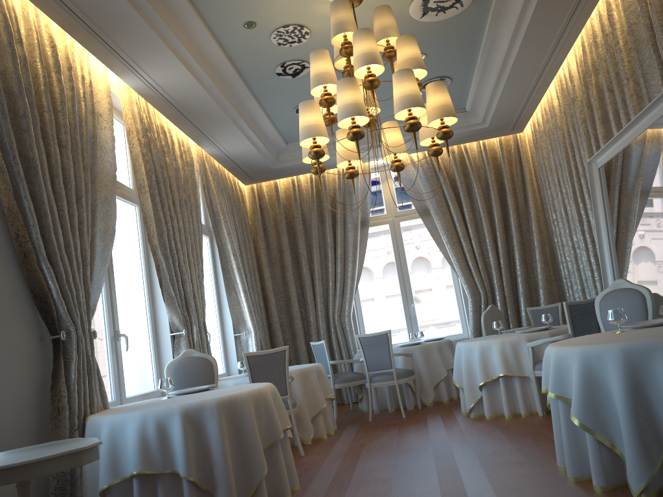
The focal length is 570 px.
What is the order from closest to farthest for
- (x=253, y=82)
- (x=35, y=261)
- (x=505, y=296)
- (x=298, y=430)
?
(x=35, y=261), (x=298, y=430), (x=253, y=82), (x=505, y=296)

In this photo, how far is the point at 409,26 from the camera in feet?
20.7

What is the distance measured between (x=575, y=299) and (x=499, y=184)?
242 cm

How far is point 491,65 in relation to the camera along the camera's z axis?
7455 mm

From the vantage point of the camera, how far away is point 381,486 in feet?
13.7

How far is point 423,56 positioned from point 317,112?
109 inches

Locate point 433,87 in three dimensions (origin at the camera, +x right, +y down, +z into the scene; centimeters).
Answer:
(87, -138, 490)

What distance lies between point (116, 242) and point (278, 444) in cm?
364

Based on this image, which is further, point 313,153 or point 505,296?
point 505,296

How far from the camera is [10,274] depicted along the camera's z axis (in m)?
4.04

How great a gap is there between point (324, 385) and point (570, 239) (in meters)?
4.37

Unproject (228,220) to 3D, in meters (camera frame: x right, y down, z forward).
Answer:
(-1.55, -0.42, 8.68)

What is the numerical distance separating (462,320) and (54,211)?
7.29 metres

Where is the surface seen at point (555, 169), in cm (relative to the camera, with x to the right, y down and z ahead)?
(340, -119, 871)

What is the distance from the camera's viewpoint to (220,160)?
8843 mm

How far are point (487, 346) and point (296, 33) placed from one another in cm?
394

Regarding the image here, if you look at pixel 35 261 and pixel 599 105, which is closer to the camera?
pixel 35 261

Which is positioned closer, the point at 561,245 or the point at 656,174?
the point at 656,174

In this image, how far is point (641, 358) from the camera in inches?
126

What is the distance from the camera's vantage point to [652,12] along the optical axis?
4.99 metres

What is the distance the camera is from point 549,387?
12.2 feet

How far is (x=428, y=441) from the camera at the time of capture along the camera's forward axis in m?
5.54

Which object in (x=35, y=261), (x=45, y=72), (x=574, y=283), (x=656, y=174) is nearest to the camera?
(x=35, y=261)
